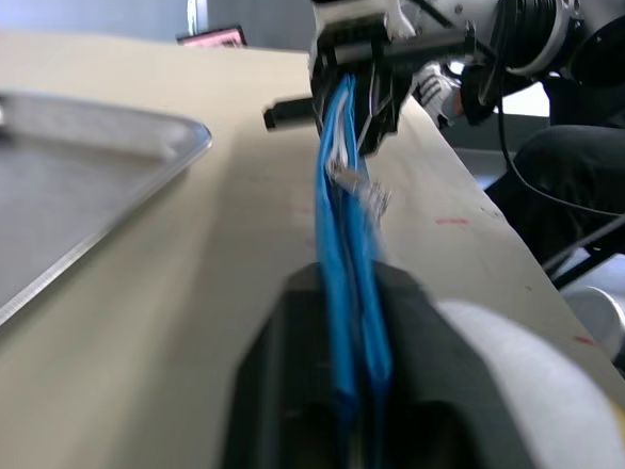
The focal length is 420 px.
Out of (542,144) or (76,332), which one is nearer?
(76,332)

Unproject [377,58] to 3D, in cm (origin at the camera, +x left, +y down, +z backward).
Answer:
(-3.1, -8.6, -20.5)

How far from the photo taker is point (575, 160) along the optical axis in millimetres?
798

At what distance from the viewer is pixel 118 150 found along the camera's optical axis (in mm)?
297

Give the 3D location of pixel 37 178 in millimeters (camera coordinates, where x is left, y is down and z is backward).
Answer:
(174, -36, -259)

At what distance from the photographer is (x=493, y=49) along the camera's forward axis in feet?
0.92

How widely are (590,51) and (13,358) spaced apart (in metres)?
0.39

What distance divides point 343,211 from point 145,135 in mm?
251

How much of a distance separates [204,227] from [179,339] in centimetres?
7.8

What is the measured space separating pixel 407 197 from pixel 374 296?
8.32 inches

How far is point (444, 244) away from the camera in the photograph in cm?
23.0

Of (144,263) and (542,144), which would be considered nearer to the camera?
(144,263)

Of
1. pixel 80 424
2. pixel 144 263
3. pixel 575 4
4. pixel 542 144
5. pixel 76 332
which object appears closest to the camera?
pixel 80 424

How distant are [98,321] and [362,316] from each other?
0.433 feet

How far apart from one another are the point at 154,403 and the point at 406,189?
8.16 inches

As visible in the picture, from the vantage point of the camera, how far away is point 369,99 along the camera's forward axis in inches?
7.84

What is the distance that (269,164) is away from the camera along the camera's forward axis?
292mm

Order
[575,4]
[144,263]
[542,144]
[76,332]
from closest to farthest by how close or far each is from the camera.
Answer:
[76,332] < [144,263] < [575,4] < [542,144]

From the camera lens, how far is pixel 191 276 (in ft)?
0.61

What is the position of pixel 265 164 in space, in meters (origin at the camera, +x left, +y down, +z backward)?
(0.033, -0.049, -0.292)

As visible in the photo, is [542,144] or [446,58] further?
[542,144]

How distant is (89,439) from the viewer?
0.12 m

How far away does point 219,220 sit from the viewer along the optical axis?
0.750 ft
